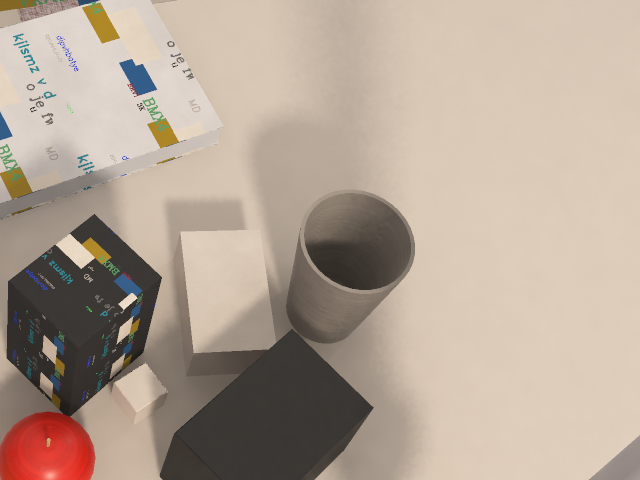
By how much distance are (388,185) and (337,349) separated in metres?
0.163

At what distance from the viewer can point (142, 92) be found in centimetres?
103.4

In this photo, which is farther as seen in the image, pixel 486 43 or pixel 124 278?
pixel 486 43

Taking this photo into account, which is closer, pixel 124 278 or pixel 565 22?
pixel 124 278

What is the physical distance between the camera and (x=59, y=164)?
98.5 cm

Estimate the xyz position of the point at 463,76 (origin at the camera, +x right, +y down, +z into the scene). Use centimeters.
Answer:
(13.0, -14.8, 115.1)

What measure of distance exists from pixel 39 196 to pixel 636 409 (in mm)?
504

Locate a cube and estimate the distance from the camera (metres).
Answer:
(139,393), 0.907 metres

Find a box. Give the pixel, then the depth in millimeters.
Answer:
(270, 421), 852 millimeters

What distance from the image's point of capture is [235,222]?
102.5 cm

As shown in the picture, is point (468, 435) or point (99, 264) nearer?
point (99, 264)

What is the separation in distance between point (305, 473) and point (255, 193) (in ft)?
0.927

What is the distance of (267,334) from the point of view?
0.934 meters

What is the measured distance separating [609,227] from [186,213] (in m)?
0.370

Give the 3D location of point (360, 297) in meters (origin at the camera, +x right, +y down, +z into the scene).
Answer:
(0.029, 0.041, 0.894)

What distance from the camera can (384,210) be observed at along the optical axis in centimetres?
93.2

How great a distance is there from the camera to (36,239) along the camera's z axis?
0.978 metres

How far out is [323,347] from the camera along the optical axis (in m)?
0.988

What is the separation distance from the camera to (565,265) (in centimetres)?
107.6
